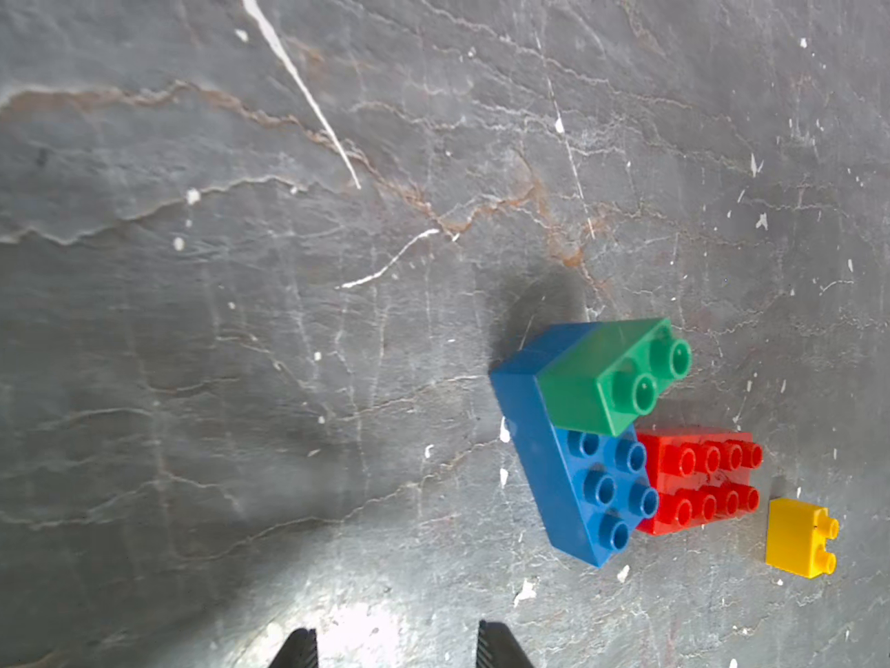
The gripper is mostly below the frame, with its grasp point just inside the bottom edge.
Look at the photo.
Aligning the claw with the lime green brick at (x=600, y=386) in the gripper's frame takes 4.8 cm right and 4.1 cm up.
The fingertips would come level with the lime green brick at (x=600, y=386) after a forward move of 3.6 cm.
